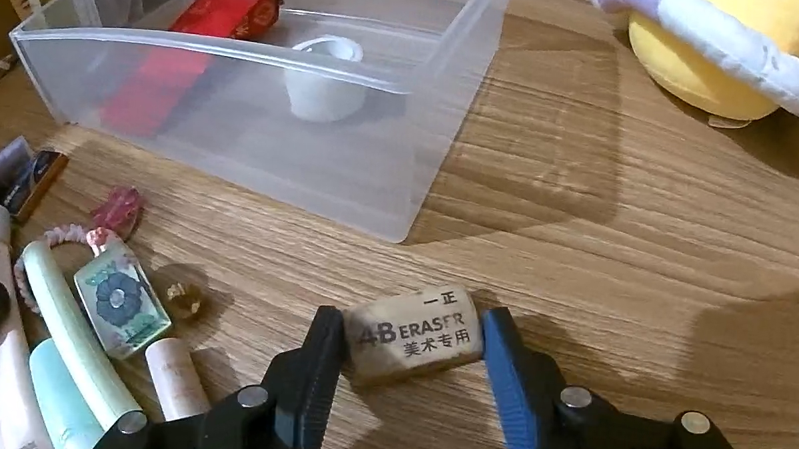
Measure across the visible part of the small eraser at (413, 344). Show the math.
Physical size ≈ 2.4 cm
Edge pixels: (402, 295), (420, 373)
Size in the image = √((420 − 402)² + (373 − 295)²) = 80 px
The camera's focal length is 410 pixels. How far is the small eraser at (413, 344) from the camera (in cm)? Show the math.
Distance from the camera = focal length × physical size / size in the image = 410 × 2.4 / 80 = 12.3 cm
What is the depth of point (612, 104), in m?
0.21
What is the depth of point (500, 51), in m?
0.23
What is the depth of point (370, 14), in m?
0.24
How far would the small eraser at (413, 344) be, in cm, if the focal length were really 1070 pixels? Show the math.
Distance from the camera = focal length × physical size / size in the image = 1070 × 2.4 / 80 = 32.1 cm
